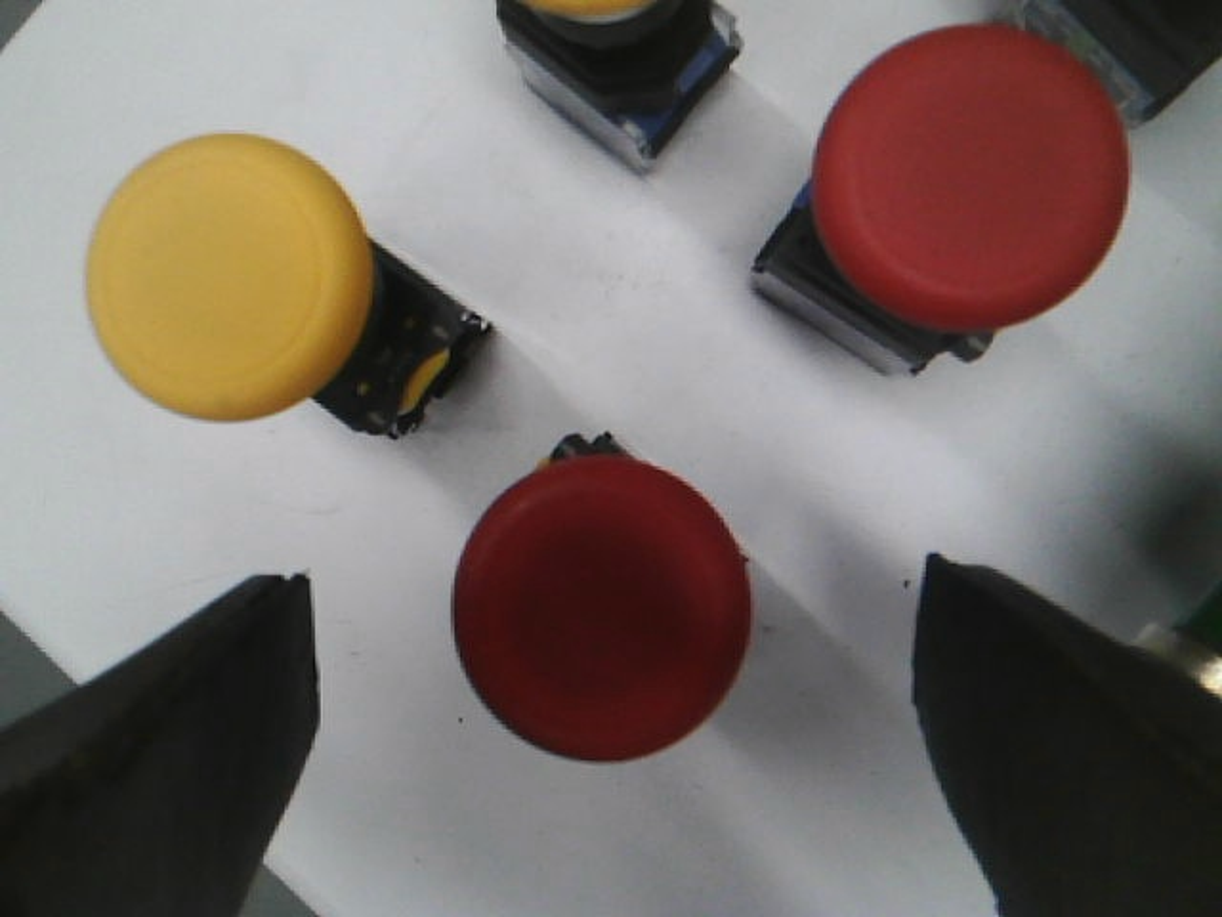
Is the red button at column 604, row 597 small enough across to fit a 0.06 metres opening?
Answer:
Yes.
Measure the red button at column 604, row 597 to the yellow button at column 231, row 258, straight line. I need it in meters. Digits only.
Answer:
0.065
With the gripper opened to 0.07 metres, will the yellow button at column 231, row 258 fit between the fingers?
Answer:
Yes.
